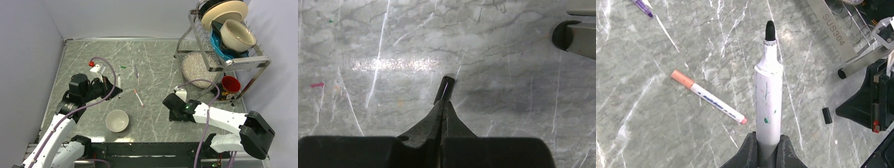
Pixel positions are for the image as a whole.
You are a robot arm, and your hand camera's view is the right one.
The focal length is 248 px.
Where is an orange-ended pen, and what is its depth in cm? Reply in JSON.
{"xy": [710, 98], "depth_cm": 35.1}
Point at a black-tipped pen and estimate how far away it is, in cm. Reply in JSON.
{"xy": [768, 93], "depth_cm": 10.8}
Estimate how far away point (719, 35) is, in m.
0.395
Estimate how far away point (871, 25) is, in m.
0.595
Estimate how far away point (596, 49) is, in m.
0.299
